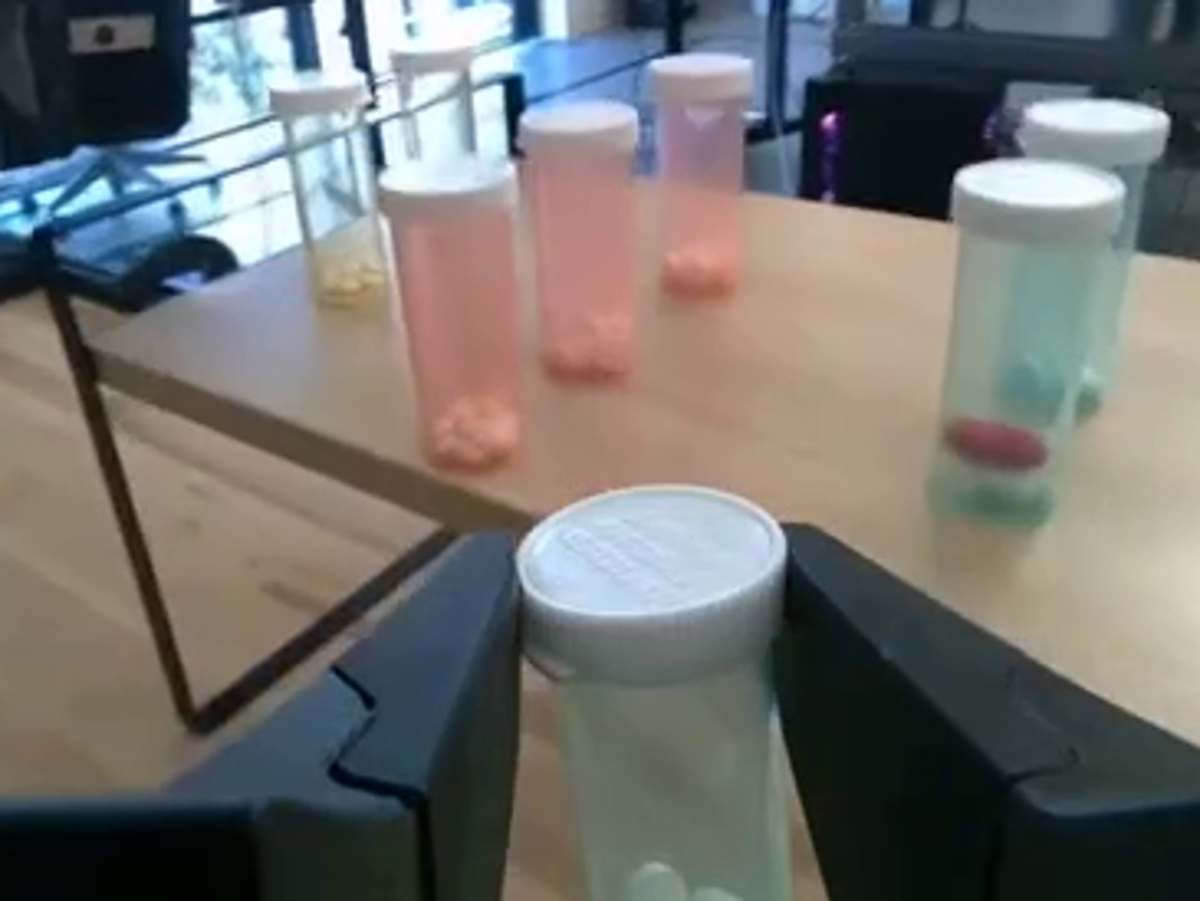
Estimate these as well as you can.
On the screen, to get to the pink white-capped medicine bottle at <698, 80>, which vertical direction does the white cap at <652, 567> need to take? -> up
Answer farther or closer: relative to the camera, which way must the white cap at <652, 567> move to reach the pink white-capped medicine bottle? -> farther
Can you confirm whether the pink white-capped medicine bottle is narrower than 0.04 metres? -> yes
